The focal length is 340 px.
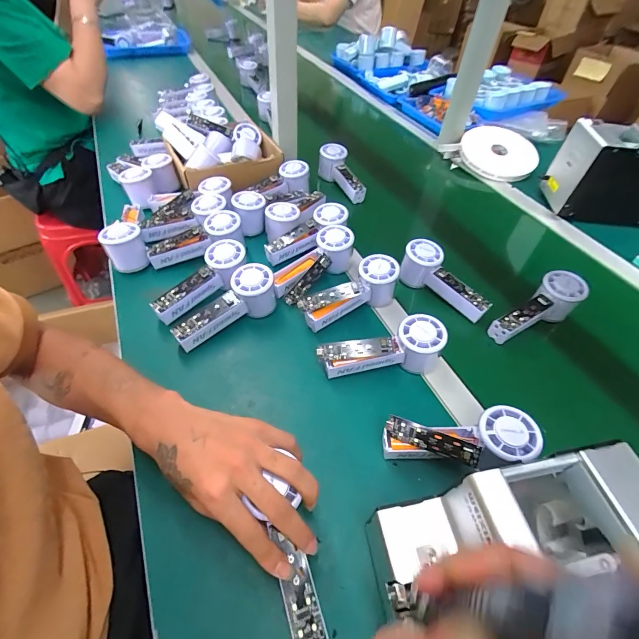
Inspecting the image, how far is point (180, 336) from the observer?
1.421 ft

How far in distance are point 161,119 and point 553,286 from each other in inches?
31.17

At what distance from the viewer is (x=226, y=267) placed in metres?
0.485

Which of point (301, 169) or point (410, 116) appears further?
point (410, 116)

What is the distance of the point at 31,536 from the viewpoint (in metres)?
0.296

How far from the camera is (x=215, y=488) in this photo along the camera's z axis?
260mm

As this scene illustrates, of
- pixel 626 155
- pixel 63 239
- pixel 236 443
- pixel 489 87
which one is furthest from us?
pixel 63 239

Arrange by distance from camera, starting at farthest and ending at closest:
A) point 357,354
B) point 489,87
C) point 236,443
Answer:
point 489,87
point 357,354
point 236,443

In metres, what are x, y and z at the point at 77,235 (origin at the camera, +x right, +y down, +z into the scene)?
(-0.815, -0.282, 1.156)

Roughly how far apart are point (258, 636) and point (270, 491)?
0.123 m

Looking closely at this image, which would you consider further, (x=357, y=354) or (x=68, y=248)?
(x=68, y=248)

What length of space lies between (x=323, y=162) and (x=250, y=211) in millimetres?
268

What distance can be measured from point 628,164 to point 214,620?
89.4 centimetres

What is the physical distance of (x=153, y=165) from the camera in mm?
659

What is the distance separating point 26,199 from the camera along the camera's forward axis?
1.098 m

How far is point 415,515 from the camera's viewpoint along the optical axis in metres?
0.274

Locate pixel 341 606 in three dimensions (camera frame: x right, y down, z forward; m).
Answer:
(0.019, 0.245, 0.293)

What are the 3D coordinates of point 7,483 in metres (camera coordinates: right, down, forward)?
(-0.260, 0.137, 0.286)

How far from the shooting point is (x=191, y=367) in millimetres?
459

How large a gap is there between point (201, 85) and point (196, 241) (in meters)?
0.771

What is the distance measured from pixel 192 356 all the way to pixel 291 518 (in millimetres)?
261

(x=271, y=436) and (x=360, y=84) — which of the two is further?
(x=360, y=84)

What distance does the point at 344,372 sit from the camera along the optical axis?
42.6 centimetres
